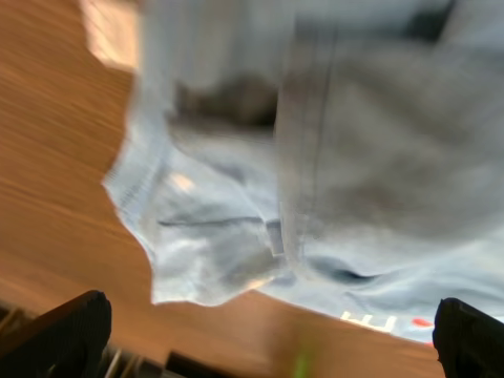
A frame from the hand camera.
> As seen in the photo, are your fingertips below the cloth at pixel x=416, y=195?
yes
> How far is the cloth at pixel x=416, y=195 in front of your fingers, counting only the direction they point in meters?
~0.064 m
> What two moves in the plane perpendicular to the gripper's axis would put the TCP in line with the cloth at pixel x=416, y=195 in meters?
right: 0.064 m; up: 0.003 m
